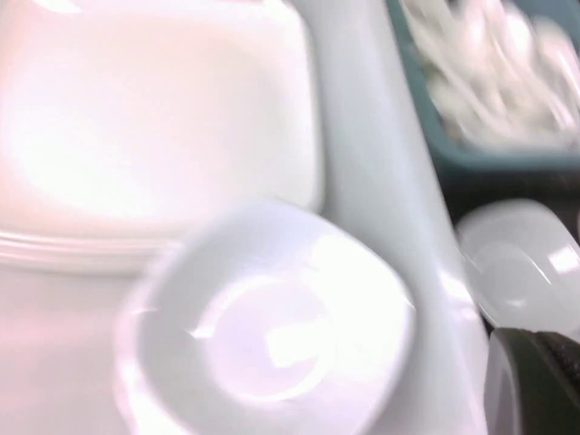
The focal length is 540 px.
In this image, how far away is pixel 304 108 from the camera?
1.449 ft

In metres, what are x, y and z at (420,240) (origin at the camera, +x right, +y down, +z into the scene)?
(0.077, 0.014, 0.317)

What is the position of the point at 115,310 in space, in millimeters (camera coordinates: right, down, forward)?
(-122, 65, 391)

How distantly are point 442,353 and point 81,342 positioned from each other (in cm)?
23.6

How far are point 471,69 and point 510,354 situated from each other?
0.458 metres

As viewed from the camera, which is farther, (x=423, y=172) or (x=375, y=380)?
(x=423, y=172)

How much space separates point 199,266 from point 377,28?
236 millimetres

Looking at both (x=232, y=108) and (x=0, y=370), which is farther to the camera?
(x=232, y=108)

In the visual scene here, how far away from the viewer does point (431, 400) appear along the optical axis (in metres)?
0.292

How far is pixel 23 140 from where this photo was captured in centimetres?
37.6

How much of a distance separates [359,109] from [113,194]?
18.5 cm

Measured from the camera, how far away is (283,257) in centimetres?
29.6

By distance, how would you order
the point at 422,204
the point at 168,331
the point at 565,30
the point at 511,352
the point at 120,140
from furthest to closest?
the point at 565,30 > the point at 120,140 > the point at 422,204 > the point at 168,331 > the point at 511,352

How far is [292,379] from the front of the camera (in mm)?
267

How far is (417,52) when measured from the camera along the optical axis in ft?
1.631

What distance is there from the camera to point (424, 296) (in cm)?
30.6

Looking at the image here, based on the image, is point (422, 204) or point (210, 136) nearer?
point (422, 204)

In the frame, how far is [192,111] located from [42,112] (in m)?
0.102

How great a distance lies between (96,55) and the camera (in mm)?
429

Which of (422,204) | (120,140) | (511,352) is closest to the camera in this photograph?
(511,352)

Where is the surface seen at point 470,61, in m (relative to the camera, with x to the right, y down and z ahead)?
(0.170, -0.147, 0.507)

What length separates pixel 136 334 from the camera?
0.820ft

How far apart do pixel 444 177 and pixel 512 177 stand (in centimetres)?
6.8
